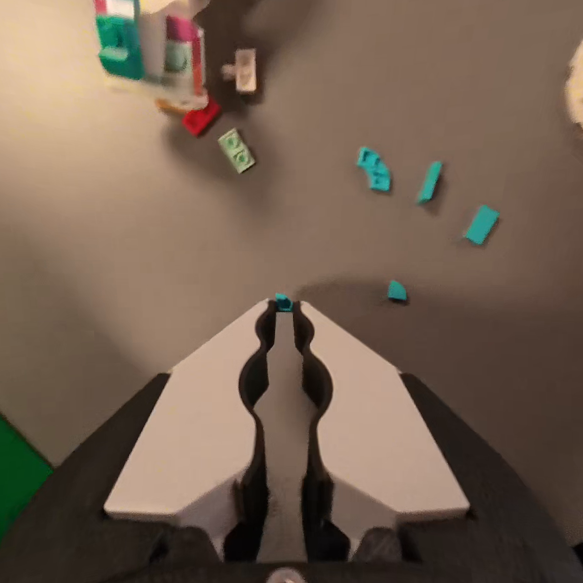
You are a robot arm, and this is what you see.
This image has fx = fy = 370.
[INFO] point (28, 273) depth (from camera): 16.9 cm
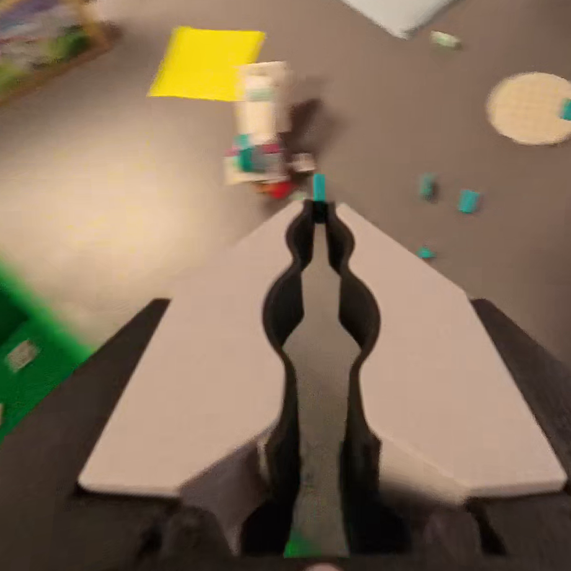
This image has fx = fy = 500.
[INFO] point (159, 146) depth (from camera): 41.2 cm
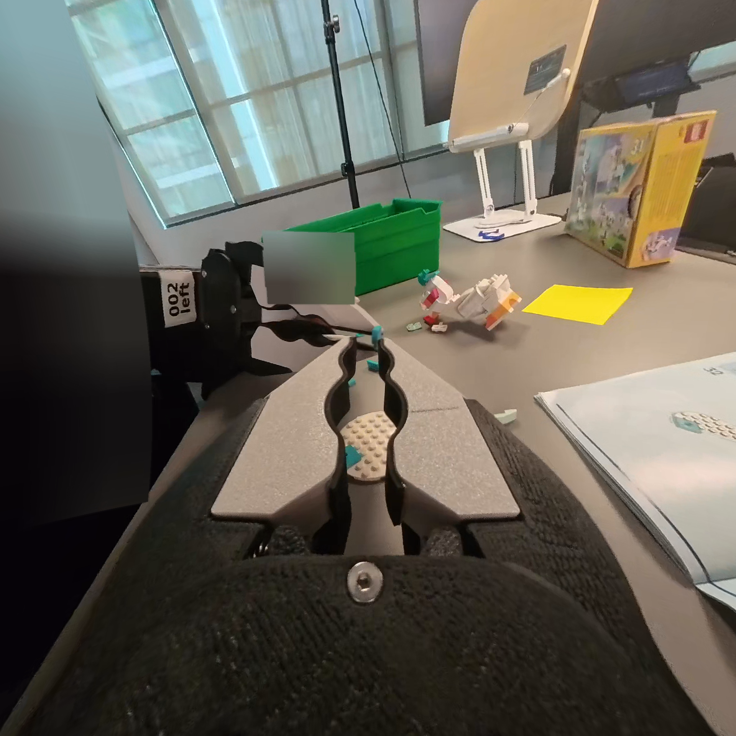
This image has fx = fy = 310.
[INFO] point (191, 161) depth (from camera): 260.4 cm
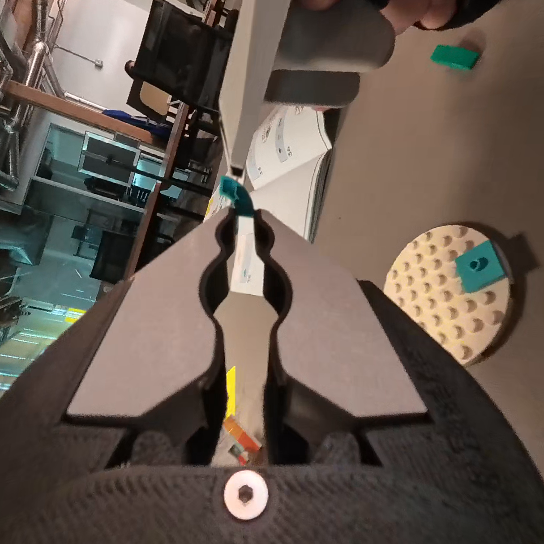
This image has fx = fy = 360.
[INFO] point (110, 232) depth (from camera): 313.0 cm
